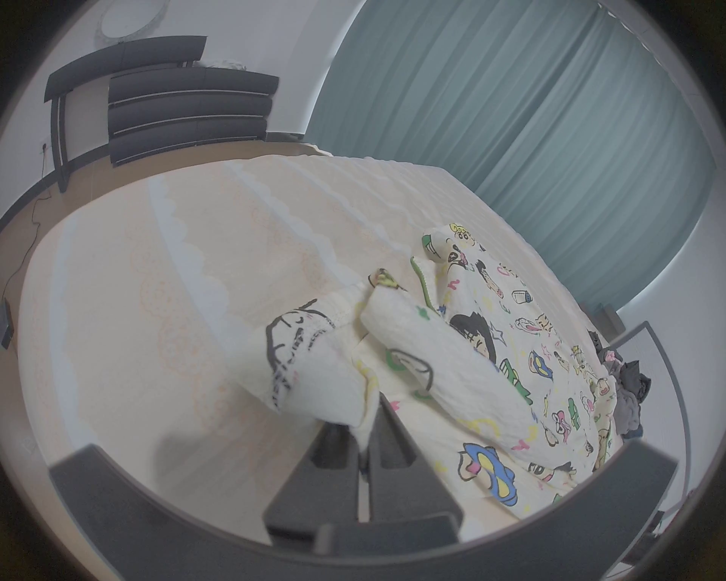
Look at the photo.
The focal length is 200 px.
Query: How far does the point at (263, 258) lie from the point of view of this shot? I need it in millimeters.
Result: 106 mm
Query: The point at (302, 431) and the point at (309, 300): distance? I need it in millimeters.
Result: 63 mm
Query: The point at (217, 143) closer than the point at (302, 431)?
Result: No
